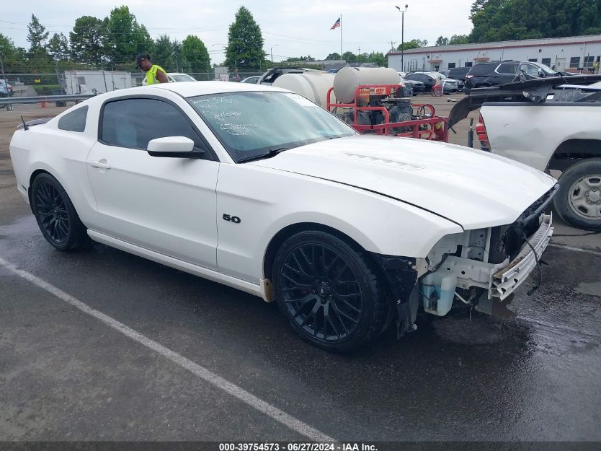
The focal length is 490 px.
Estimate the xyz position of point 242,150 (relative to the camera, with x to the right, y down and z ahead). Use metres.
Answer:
(-0.41, -0.52, 3.45)

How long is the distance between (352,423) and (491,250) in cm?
123

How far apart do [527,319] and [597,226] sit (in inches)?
94.4

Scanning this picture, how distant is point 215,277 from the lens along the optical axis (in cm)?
353

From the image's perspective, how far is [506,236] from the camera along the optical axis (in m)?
3.09

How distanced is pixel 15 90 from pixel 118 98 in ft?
96.7

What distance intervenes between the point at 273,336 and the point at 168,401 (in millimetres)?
863

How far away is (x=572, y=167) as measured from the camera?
5329 mm

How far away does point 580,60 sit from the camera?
52.0 meters

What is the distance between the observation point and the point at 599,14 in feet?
245

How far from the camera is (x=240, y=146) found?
3.48 m

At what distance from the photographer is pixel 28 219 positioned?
6.37 meters

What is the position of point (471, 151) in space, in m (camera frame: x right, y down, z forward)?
(1.33, -0.57, 3.83)

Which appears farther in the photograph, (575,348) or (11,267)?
(11,267)

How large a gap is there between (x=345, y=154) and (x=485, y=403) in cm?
175

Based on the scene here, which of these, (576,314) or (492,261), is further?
(576,314)

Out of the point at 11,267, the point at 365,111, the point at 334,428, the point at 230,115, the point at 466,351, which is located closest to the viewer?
the point at 334,428

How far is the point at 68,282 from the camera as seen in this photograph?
431 cm

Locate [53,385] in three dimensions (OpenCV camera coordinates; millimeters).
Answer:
(-1434, 929, 2872)

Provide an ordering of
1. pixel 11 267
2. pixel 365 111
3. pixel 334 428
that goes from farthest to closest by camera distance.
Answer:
1. pixel 365 111
2. pixel 11 267
3. pixel 334 428

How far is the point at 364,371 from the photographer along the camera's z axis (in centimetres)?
294

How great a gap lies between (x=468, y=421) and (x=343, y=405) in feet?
2.10

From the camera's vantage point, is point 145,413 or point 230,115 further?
point 230,115
